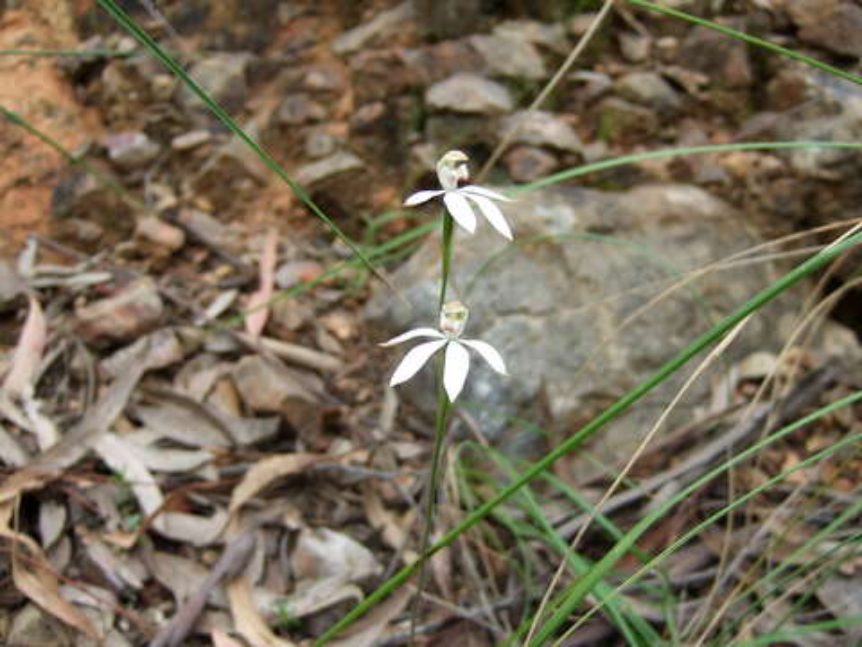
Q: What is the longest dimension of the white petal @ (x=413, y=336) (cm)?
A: 1.5 centimetres
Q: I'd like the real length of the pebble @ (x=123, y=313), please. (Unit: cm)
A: 3.3 centimetres
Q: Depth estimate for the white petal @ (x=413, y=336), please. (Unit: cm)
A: 27.5 centimetres
